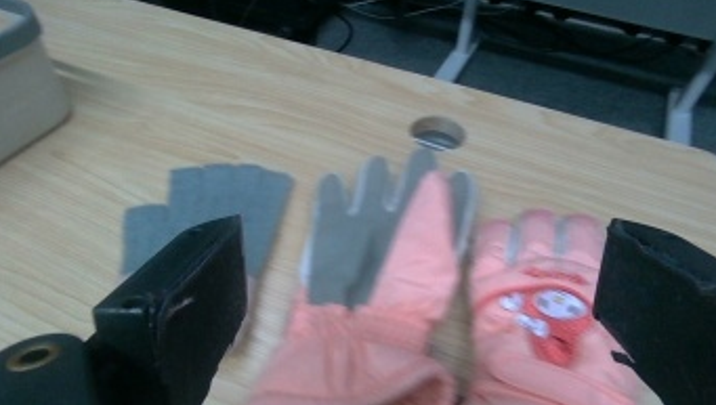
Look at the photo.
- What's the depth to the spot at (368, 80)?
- It's 46.7 cm away.
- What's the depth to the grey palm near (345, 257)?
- It's 26.9 cm away.
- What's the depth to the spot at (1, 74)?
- It's 34.3 cm away.
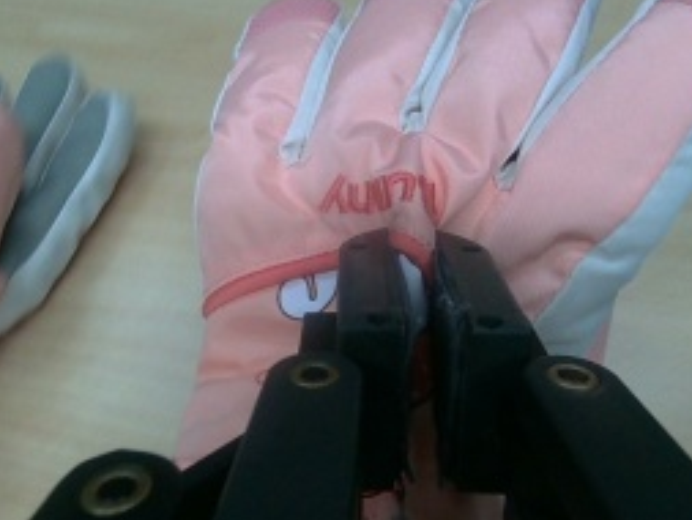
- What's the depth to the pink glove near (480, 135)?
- It's 13.6 cm away.
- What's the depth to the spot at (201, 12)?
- It's 32.7 cm away.
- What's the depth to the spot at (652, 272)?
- It's 23.4 cm away.
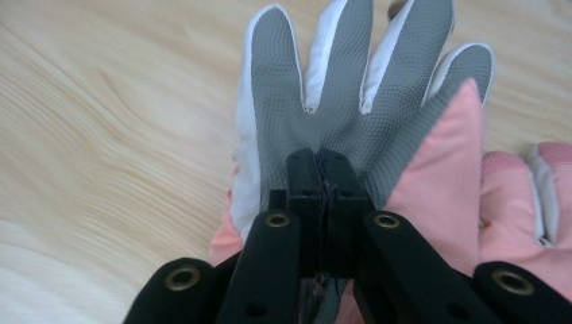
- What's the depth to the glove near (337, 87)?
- It's 14.4 cm away.
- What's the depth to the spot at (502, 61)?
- It's 20.5 cm away.
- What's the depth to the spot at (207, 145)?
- It's 17.3 cm away.
